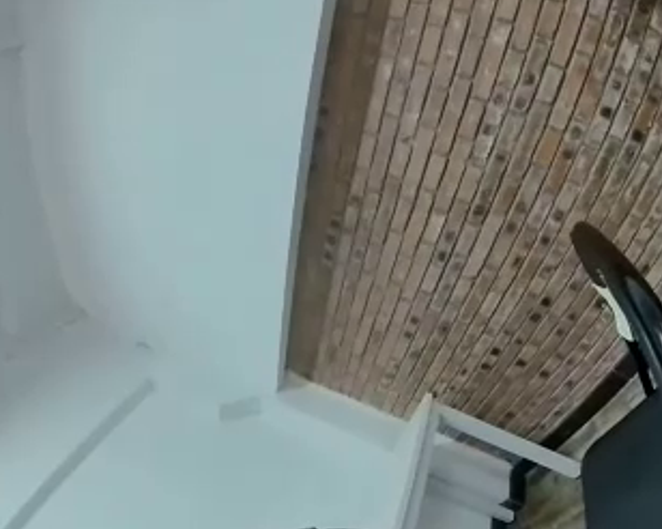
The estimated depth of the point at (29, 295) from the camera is 1.65 m.
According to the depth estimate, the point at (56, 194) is 1.55 m from the camera.
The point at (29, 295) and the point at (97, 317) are 0.48 m apart.
